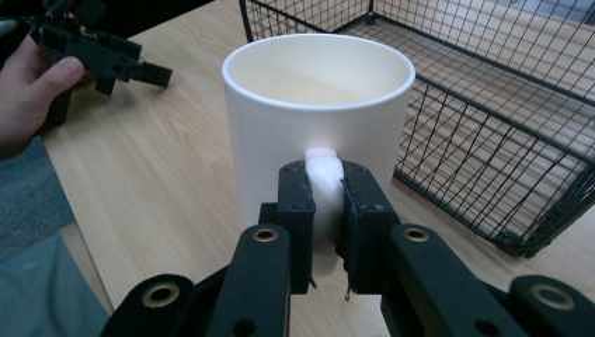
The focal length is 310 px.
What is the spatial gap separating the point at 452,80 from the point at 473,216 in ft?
0.569

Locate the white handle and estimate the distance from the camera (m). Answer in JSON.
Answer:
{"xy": [323, 184], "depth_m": 0.085}

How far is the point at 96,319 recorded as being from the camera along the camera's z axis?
322 millimetres

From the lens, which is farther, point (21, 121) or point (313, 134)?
point (21, 121)

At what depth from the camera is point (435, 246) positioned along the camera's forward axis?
6.5cm

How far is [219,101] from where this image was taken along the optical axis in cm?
36.0

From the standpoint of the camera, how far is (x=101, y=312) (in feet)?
1.077

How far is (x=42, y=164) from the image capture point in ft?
4.148

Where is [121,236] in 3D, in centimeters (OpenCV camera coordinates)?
(-15.1, 5.9, 26.1)

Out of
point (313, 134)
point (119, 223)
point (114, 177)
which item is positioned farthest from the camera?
point (114, 177)

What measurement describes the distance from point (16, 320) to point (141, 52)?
35.6 cm

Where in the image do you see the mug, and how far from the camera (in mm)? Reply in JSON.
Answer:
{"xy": [319, 120], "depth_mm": 90}

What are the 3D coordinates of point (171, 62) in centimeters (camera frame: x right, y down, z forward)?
(-17.4, -14.7, 42.3)

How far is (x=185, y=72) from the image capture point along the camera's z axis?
405mm

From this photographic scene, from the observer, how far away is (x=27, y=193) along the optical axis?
1178 millimetres

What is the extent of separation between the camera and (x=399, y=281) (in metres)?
0.070

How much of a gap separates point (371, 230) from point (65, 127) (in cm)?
41.5

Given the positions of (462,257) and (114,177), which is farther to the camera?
(114,177)

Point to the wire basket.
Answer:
(491,106)

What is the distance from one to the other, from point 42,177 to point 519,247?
1.558 metres
